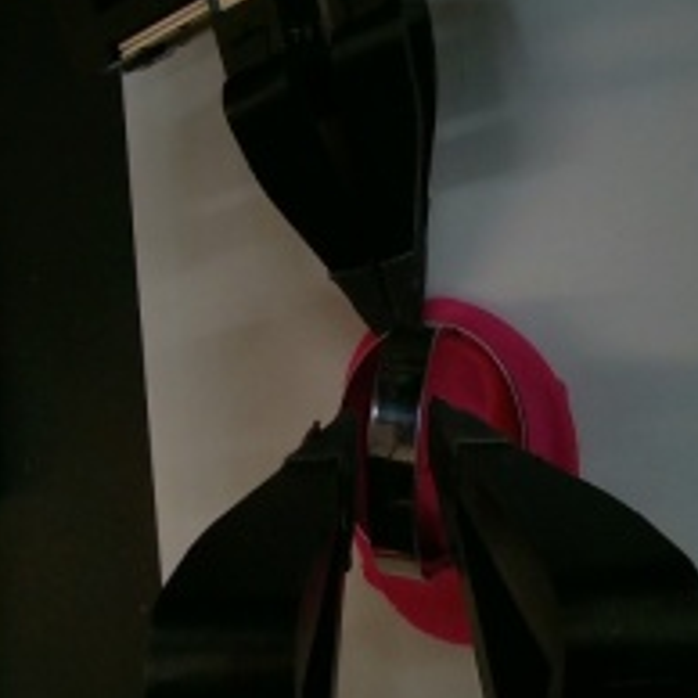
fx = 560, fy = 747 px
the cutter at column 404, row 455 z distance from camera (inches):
5
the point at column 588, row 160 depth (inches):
8
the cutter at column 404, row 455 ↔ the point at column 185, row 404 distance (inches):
5
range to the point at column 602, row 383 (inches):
7
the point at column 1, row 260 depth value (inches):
11
